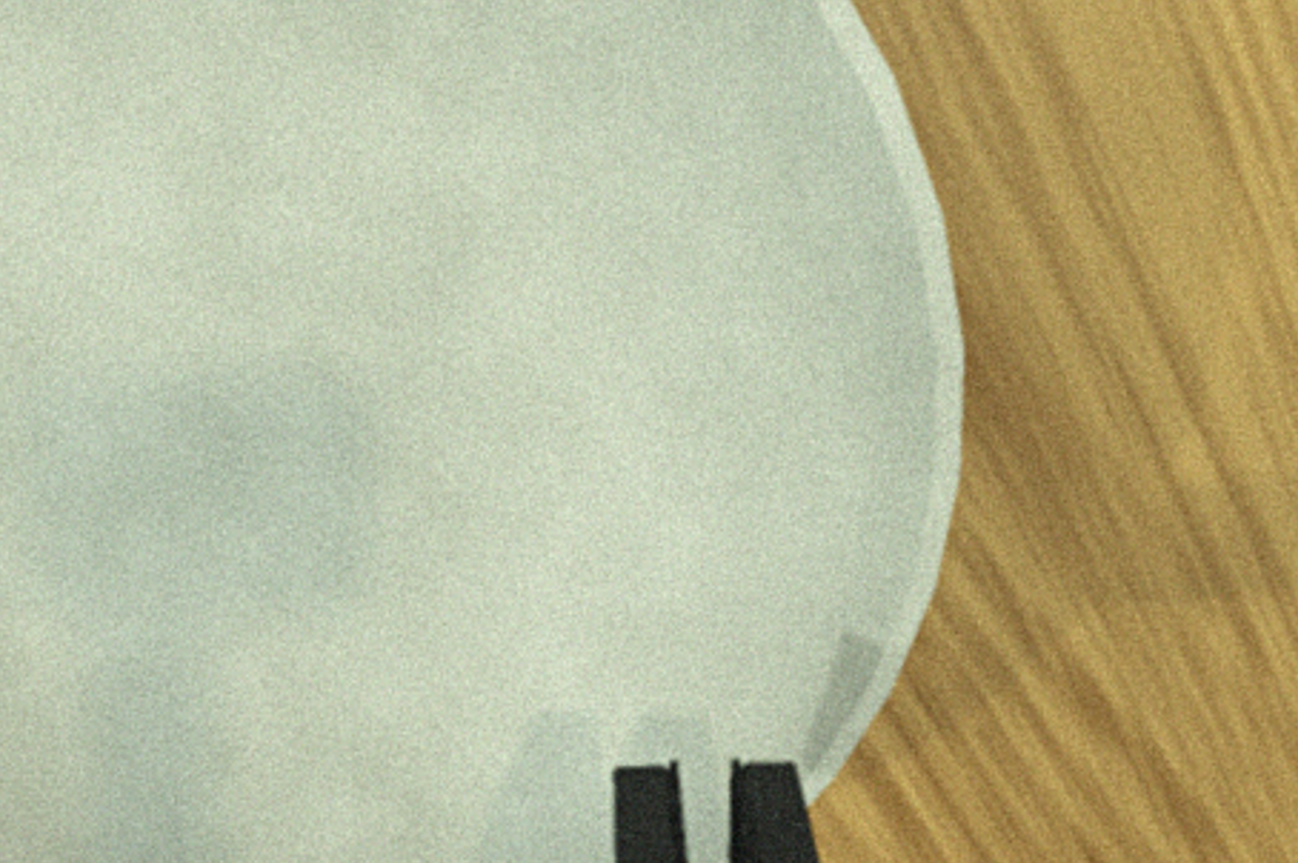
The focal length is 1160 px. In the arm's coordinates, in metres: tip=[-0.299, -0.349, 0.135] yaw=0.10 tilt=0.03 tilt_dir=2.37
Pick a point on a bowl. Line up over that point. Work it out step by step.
Bowl: pixel (301, 461)
Where the gripper would land: (687, 662)
Error right in the image ≈ -0.057 m
Error up in the image ≈ 0.029 m
Image right, in the arm's axes = (cos(yaw), sin(yaw)) = (cos(0.10), sin(0.10)) = (0.995, 0.100)
Image up, in the arm's axes = (-sin(yaw), cos(yaw)) = (-0.100, 0.995)
Move = error right * image right + error up * image up = -0.057 * (0.995, 0.100) + 0.029 * (-0.100, 0.995) = (-0.060, 0.023) m
Goal = tip + move = (-0.299, -0.349) + (-0.060, 0.023) = (-0.359, -0.326) m
Distance to move = sqrt((-0.060)^2 + 0.023^2) = 0.064 m
Already lined up (within 0.02 m)? 0.064 >= 0.02, so no
